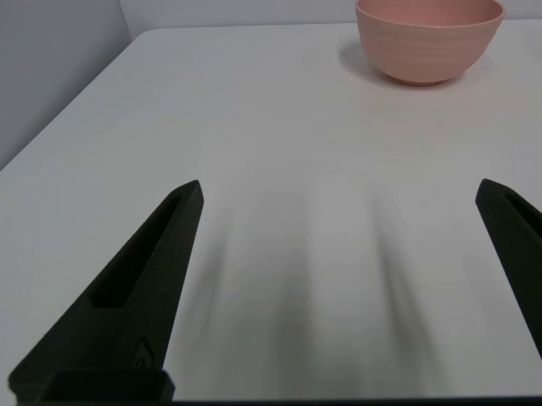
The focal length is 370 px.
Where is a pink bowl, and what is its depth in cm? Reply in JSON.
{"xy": [429, 36], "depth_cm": 32.3}
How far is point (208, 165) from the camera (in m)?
0.297
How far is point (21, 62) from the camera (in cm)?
33.6
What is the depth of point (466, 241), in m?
0.231
